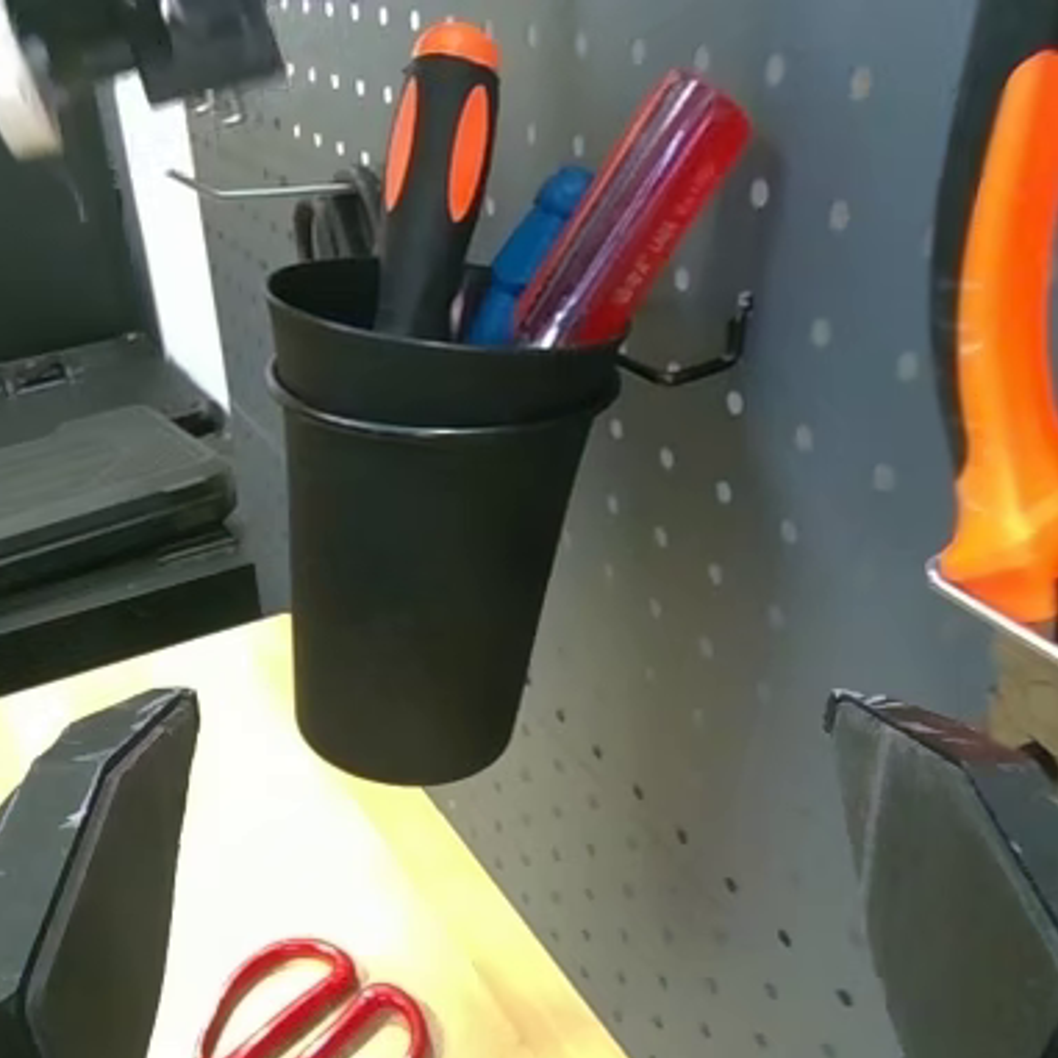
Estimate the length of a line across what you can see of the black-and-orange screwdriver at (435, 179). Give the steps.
True size ≈ 2.3 cm
Edge pixels: (387, 171), (483, 187)
Apparent size = √((483 - 387)² + (187 - 171)²) = 97 px
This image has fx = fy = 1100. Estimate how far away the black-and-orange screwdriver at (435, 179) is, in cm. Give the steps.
Depth = focal length · true size / apparent size = 1100 · 2.3 / 97 = 26.1 cm
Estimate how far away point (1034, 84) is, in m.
0.13
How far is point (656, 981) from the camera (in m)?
0.40
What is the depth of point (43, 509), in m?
0.98
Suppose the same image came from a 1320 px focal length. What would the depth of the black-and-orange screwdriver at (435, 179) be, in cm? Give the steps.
Depth = focal length · true size / apparent size = 1320 · 2.3 / 97 = 31.3 cm
